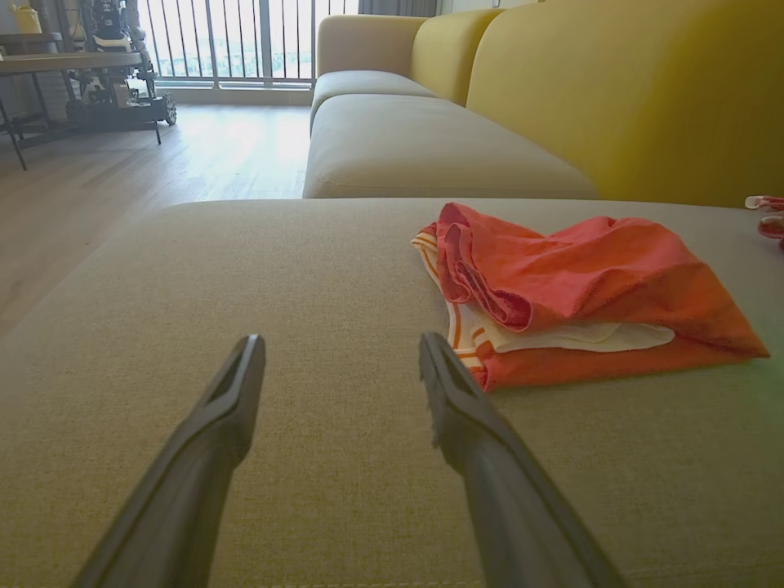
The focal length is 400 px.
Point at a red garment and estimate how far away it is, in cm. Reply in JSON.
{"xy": [612, 270], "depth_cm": 24.8}
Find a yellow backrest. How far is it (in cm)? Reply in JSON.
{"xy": [682, 92], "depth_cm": 63.5}
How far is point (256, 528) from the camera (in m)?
0.197
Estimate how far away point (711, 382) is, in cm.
25.9
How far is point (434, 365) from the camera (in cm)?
9.4
